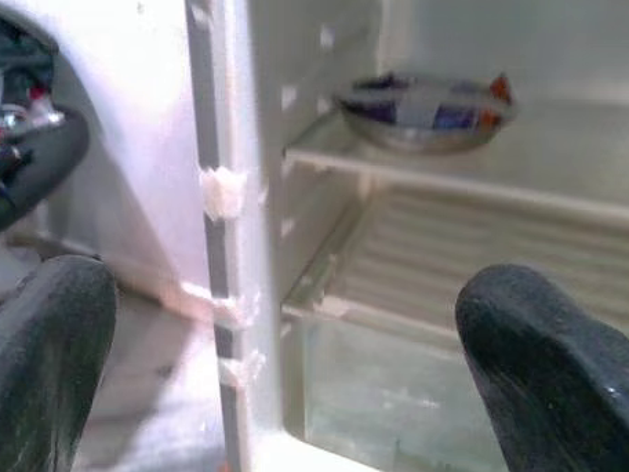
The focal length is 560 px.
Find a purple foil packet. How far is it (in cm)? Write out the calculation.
Pixel: (426, 98)
Edge pixels: (345, 93), (506, 112)
Span in pixels = sqrt((506 - 345)^2 + (112 - 93)^2) = 162 px
Physical span: about 14.7 cm
Depth = focal length * physical span / span in pixels = 560 * 14.7 / 162 = 50.8 cm
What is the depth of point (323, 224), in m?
0.63
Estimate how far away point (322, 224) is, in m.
0.62
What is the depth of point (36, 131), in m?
0.95
